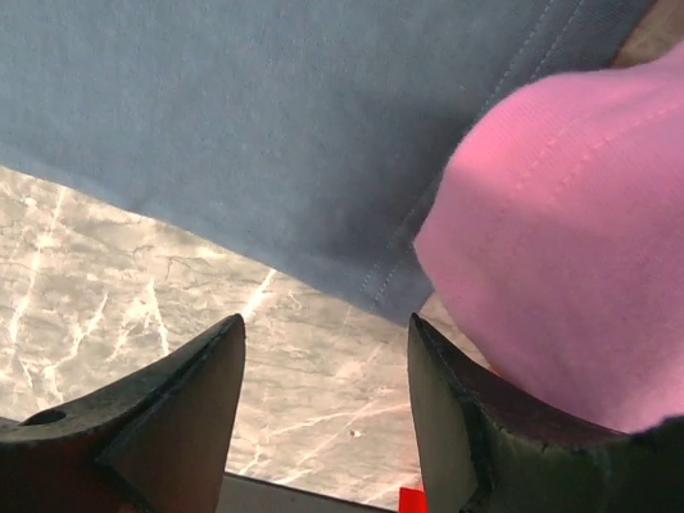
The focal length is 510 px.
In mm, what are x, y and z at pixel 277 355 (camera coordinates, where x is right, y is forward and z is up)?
(-28, 218, -43)

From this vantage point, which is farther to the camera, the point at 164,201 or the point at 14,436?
the point at 164,201

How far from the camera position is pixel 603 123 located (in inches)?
3.38

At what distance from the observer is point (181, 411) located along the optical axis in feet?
0.304

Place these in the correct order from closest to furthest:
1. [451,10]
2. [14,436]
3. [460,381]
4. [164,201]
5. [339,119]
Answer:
1. [14,436]
2. [460,381]
3. [451,10]
4. [339,119]
5. [164,201]

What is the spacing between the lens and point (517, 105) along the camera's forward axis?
97 mm

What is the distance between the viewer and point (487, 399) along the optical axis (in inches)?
3.37

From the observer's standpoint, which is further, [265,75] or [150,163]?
[150,163]

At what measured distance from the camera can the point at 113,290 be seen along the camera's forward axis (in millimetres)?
207

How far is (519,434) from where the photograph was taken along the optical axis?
64 mm

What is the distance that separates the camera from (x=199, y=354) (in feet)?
0.365

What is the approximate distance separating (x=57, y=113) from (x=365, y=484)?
0.233m

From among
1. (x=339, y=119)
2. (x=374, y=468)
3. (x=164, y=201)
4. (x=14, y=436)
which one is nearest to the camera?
(x=14, y=436)

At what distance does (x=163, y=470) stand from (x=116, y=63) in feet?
0.379

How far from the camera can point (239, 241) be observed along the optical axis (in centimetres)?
18.0

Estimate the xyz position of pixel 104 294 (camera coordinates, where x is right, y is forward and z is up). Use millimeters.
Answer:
(-99, 210, -16)

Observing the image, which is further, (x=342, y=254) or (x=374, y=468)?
(x=374, y=468)

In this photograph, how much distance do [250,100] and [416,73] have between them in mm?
48

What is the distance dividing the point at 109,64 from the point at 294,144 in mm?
57

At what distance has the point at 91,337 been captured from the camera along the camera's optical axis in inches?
9.08

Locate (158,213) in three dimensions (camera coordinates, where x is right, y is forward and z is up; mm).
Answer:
(-65, 178, 15)

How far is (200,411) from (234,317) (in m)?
0.048

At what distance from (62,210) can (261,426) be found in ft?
0.461
